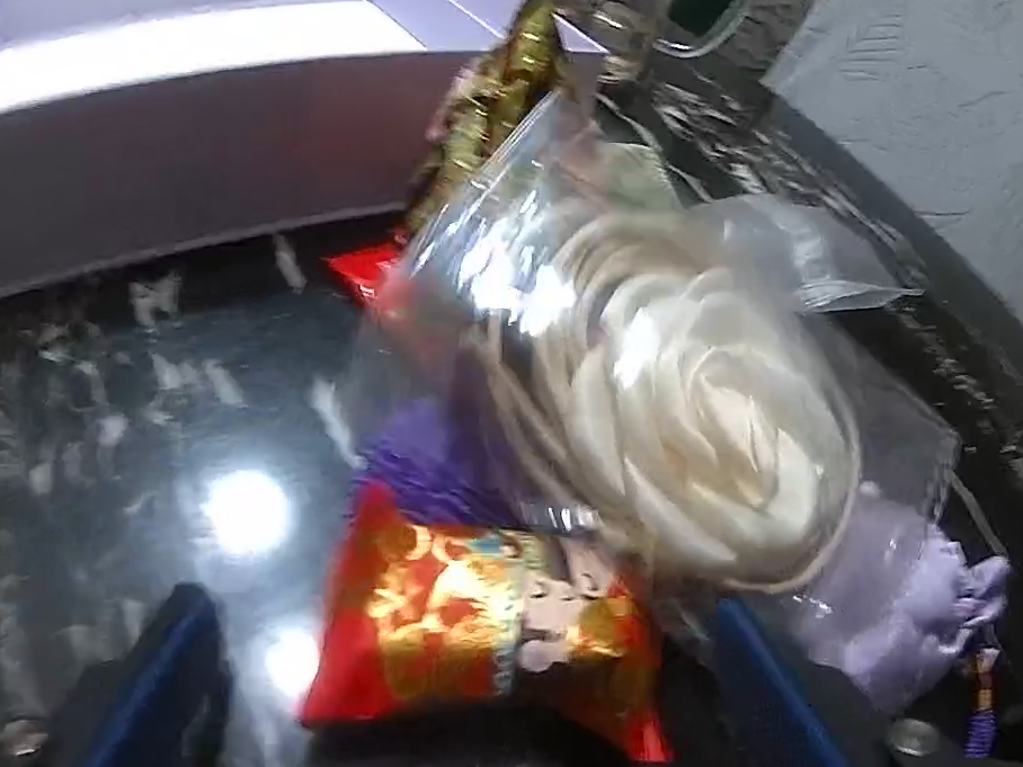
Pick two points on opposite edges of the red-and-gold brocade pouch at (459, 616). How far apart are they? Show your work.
Physical span: about 5.8 cm
Edge pixels: (322, 602), (660, 638)
Apparent span = sqrt((660 - 322)^2 + (638 - 602)^2) = 340 px
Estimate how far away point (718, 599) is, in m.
0.11
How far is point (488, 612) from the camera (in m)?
0.11
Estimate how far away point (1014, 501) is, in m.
0.19
